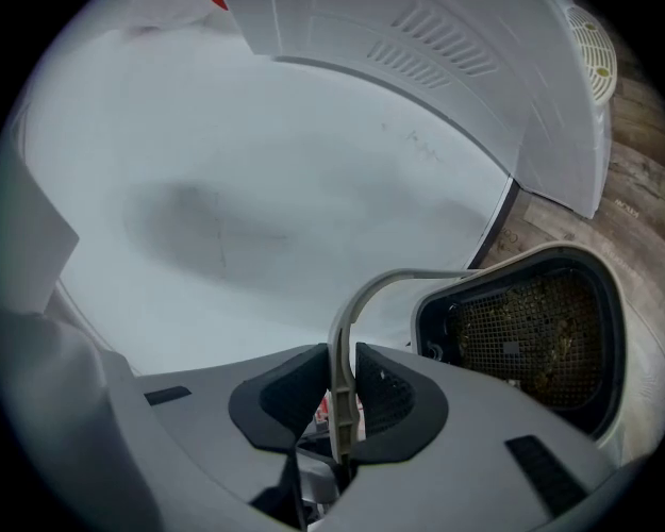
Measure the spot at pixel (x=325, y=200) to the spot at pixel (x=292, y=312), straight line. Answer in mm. About 346 millimeters apart.
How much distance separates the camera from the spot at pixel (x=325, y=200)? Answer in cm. Approximately 30.7 centimeters.
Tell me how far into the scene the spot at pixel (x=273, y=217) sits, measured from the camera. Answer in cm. Its depth is about 31.1 centimeters.
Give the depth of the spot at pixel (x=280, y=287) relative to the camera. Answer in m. Roughly 0.421 meters from the viewpoint.
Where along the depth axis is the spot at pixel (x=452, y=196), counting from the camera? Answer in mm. 334 millimeters, roughly.
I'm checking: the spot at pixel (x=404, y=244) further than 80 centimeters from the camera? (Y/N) N
